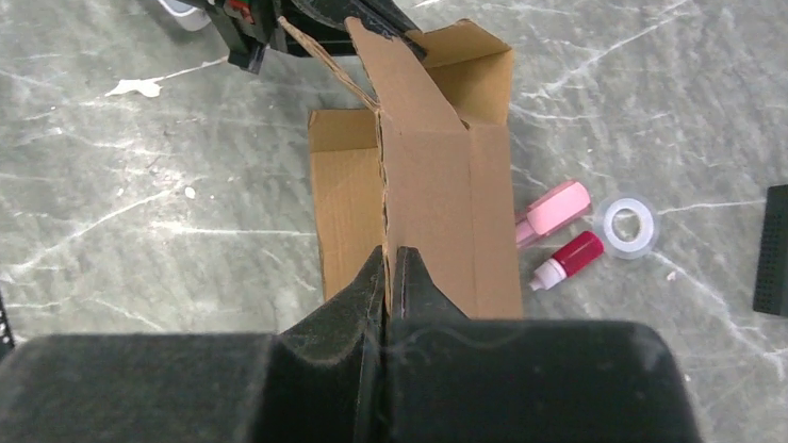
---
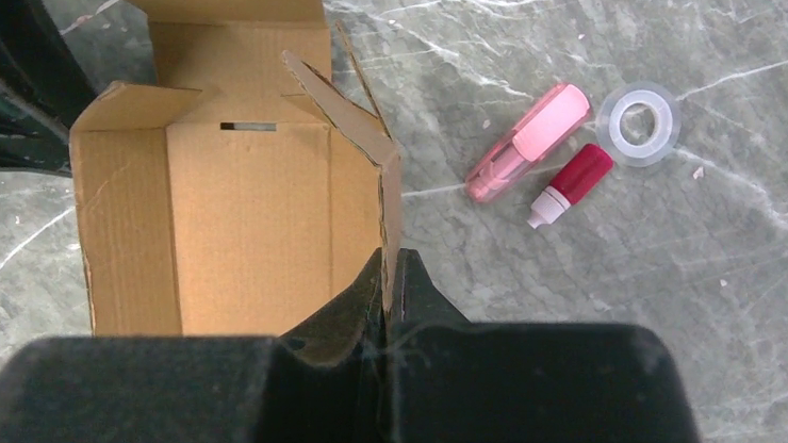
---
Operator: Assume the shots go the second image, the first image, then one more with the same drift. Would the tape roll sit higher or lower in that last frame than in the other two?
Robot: lower
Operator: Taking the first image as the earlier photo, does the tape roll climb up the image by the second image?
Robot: yes
